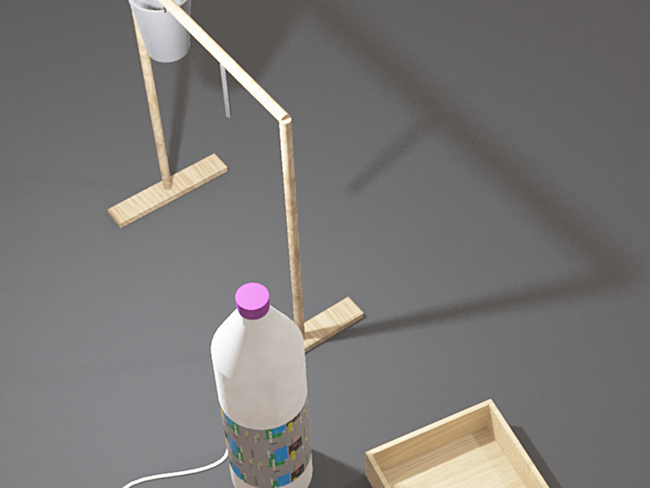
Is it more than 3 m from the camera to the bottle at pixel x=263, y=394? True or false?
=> False
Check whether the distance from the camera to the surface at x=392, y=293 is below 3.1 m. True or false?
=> True
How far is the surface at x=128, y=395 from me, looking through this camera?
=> 1.5 m
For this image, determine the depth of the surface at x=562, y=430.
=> 1.5 m
